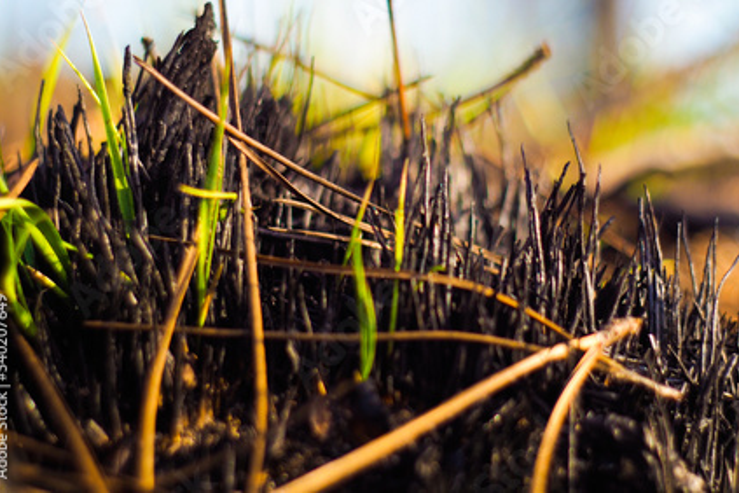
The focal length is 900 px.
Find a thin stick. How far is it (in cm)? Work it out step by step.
Location: (329, 334)
Opposite edges: (84, 327), (542, 348)
Apparent size = sqrt((542 - 84)^2 + (348 - 327)^2) = 458 px
True size ≈ 6.9 cm
Distance = focal length * true size / apparent size = 900 * 6.9 / 458 = 13.6 cm
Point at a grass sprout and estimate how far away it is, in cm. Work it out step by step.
Location: (210, 203)
Opposite edges: (200, 322), (227, 63)
Apparent size = sqrt((227 - 200)^2 + (322 - 63)^2) = 260 px
True size ≈ 4.1 cm
Distance = focal length * true size / apparent size = 900 * 4.1 / 260 = 14.2 cm
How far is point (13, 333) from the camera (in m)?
0.130
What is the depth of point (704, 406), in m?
0.142
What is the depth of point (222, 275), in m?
0.145
